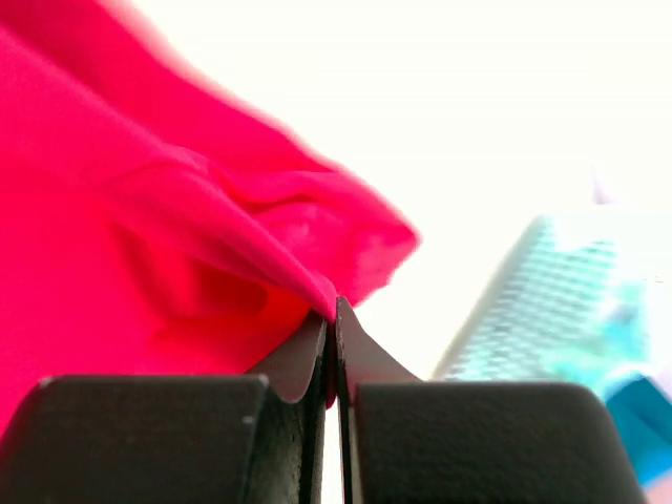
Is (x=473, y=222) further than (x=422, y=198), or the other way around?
(x=473, y=222)

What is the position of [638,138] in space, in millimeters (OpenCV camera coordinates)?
(294, -111, 397)

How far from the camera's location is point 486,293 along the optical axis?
1.301 feet

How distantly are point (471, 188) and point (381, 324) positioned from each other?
138 millimetres

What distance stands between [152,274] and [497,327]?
290 millimetres

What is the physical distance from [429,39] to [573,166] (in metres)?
0.257

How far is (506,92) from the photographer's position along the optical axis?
1.109 ft

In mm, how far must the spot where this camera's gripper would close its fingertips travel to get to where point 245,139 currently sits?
115

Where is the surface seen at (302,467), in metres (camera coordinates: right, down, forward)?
(-0.005, 0.034, 0.064)

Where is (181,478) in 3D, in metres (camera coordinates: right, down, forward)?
(-0.011, 0.016, 0.029)

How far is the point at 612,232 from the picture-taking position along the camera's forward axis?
0.333 m

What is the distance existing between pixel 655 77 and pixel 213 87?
35.8 centimetres

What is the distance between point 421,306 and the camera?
354 millimetres

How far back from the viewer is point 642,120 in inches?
14.90

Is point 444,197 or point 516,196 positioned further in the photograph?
point 516,196

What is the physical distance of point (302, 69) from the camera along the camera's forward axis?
229mm

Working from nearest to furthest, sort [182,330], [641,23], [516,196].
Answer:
[182,330] < [641,23] < [516,196]

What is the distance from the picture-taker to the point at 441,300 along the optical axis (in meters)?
0.369

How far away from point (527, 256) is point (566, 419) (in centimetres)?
38.9

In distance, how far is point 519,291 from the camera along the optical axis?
0.369 metres

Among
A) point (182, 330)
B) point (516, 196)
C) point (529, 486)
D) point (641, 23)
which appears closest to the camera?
point (529, 486)

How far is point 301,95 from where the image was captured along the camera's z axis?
0.764ft

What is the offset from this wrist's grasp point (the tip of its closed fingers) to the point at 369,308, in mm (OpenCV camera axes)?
(27, 25, 166)

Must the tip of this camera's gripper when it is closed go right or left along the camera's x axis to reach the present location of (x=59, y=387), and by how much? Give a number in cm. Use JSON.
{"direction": "left", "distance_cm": 2.0}

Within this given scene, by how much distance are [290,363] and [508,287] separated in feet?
1.117

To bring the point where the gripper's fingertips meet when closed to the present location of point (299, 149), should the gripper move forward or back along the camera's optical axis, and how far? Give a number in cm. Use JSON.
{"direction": "forward", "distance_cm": 8.8}

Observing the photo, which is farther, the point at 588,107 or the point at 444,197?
the point at 588,107
